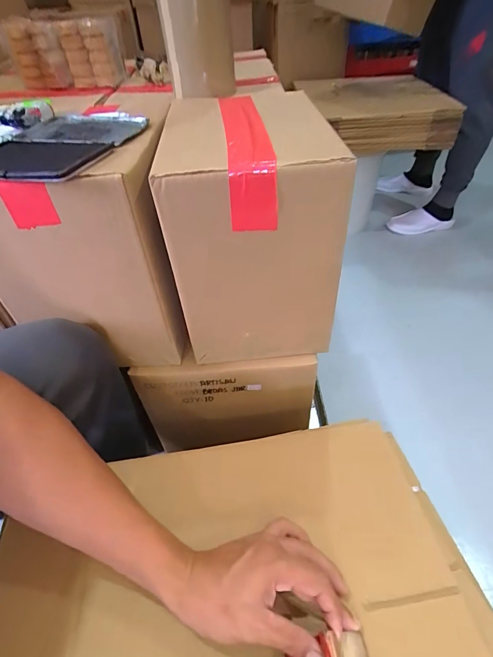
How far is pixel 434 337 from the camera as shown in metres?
1.098

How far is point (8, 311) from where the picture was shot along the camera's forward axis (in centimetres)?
44.5

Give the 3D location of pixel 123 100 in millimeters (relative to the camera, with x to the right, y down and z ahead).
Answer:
(-202, -375, 580)

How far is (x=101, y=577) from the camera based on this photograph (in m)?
0.365

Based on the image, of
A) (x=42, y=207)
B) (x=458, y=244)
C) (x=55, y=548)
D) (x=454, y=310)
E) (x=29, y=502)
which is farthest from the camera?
(x=458, y=244)

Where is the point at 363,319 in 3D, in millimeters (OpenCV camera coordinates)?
(394, -30, 1186)

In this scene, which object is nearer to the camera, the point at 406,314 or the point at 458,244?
the point at 406,314

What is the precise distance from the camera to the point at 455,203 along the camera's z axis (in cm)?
142.7

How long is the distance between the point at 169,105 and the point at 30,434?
0.487m

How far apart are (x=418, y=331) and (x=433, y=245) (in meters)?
0.386

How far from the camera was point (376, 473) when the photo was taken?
43.7cm

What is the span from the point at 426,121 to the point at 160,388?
1.160m

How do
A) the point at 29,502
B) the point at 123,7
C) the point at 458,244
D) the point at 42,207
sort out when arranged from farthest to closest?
the point at 123,7, the point at 458,244, the point at 42,207, the point at 29,502

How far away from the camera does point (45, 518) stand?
31.0 cm

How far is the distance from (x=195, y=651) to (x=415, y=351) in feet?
3.228

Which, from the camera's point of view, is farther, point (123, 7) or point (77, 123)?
point (123, 7)

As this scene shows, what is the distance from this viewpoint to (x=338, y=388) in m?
1.104

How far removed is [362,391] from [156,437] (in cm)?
67.7

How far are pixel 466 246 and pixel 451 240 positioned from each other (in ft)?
0.178

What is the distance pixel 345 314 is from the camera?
1.203 metres

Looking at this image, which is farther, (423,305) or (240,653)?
(423,305)

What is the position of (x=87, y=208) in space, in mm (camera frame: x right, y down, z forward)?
(-156, -118, 347)

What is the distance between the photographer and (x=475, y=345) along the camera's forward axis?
3.478 ft
